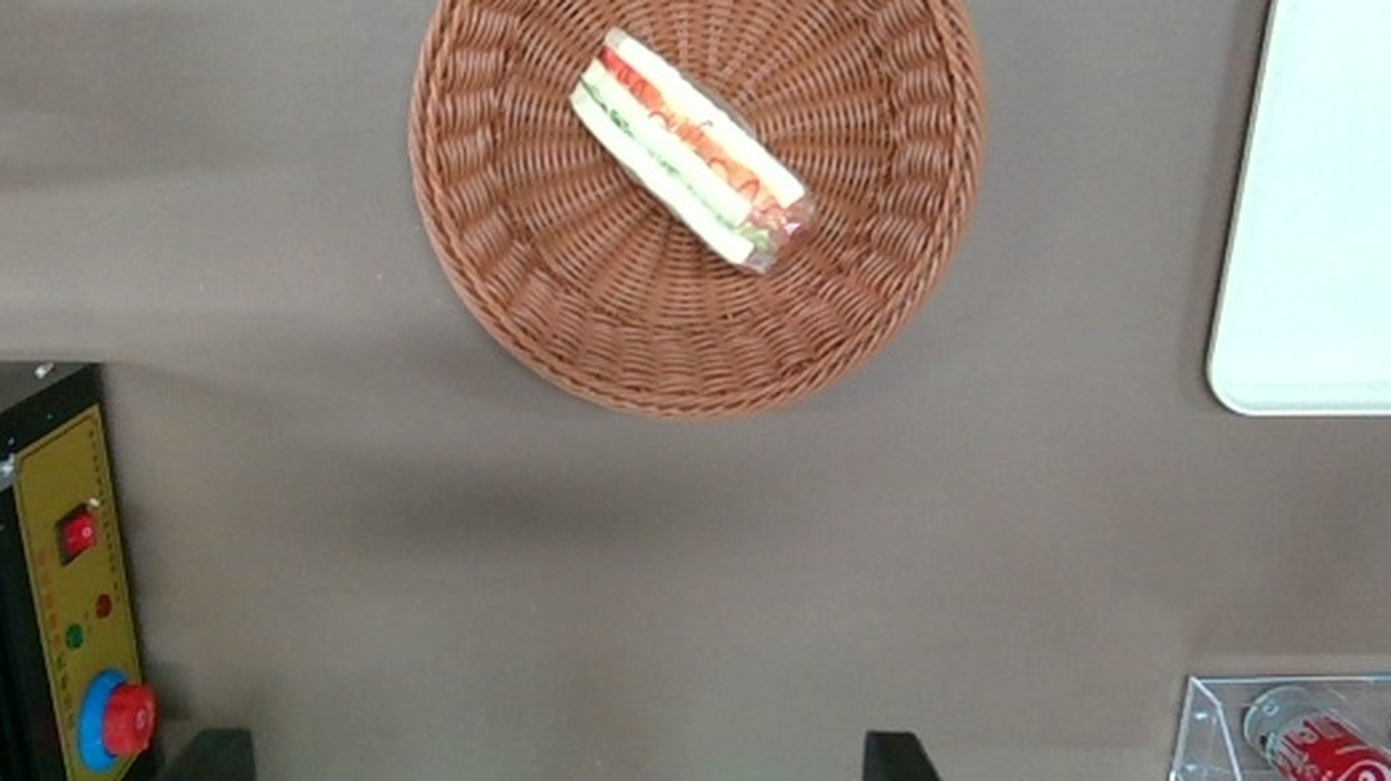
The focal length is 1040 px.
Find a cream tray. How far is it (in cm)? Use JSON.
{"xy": [1371, 174], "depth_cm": 59.5}
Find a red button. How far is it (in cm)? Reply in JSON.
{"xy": [78, 534], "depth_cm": 57.4}
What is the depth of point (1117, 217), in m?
0.599
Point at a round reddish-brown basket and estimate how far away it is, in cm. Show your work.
Location: (504, 273)
Edges: (409, 122), (981, 122)
Size in pixels = 981 - 409 = 572 px
True size: about 29.3 cm
Distance from the camera = focal length * true size / size in pixels = 1040 * 29.3 / 572 = 53.3 cm
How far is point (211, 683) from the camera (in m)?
0.676
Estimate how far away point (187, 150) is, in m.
0.575
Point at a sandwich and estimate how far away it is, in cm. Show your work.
Location: (691, 150)
Edges: (651, 192), (725, 111)
Size in pixels = sqrt((725 - 651)^2 + (192 - 111)^2) = 110 px
True size: about 5.1 cm
Distance from the camera = focal length * true size / size in pixels = 1040 * 5.1 / 110 = 48.2 cm
